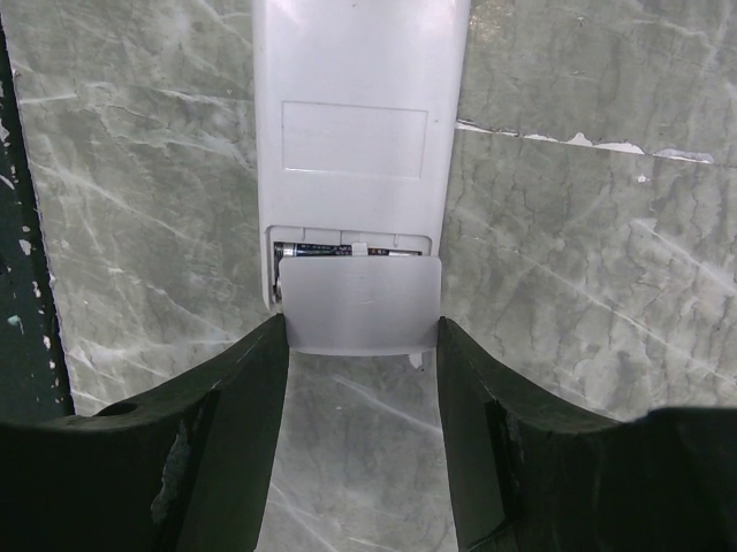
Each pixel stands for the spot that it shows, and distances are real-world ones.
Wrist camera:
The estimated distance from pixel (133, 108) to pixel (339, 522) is nineteen centimetres.
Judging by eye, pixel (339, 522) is twenty-one centimetres from the camera.
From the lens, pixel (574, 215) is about fifteen centimetres away.
